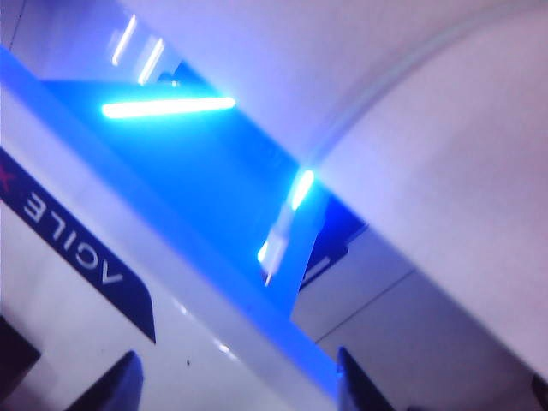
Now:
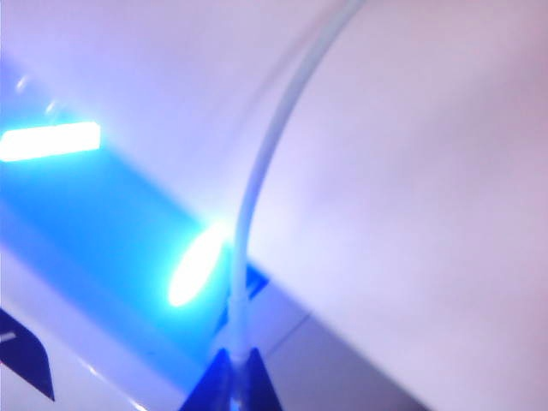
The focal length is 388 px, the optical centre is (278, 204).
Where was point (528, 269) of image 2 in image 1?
out of view
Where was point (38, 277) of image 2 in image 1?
[147, 223]
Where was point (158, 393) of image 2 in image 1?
[253, 347]
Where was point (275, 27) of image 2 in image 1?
out of view
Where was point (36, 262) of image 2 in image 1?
[145, 208]
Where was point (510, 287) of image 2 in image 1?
out of view
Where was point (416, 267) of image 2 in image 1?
out of view
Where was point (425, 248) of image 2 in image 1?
out of view
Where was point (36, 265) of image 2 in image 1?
[145, 211]
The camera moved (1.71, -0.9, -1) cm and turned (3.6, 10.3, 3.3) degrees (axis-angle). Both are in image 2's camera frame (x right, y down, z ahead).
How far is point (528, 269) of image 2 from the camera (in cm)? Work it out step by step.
Same point in image 1: out of view, so can't triangulate
Depth ≈ 14.2 cm
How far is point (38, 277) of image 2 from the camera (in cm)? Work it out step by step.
Same point in image 1: (147, 223)
Lens distortion: small
Corrected for the turn = (147, 223) rotated by (-3.6, -10.3, -3.3) degrees = (64, 261)
Disparity in x = 64 - 38 = 26 px
Pixels from centre = 64 - 278 = -214 px
Depth = (focal length · move right - pixels from centre · move ahead) / disparity = (388 · 1.71 - (-214) · (-1)) / 26 = (663.48 - 214) / 26 = 449.48 / 26 = 17.3 cm
